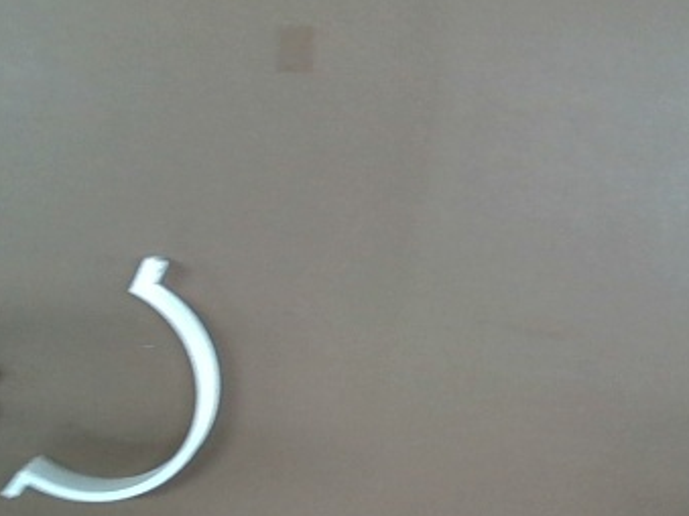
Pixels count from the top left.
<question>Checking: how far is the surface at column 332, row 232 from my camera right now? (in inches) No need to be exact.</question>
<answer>Close to 22 in.</answer>
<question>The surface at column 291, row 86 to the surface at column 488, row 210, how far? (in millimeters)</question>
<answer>155 mm or so.</answer>
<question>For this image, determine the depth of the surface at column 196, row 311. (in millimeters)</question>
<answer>It's about 555 mm away.</answer>
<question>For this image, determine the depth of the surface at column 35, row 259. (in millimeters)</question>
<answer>Close to 557 mm.</answer>
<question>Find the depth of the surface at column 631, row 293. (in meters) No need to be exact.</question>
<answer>That's 0.54 m.</answer>
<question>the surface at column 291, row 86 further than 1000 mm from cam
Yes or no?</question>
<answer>No</answer>
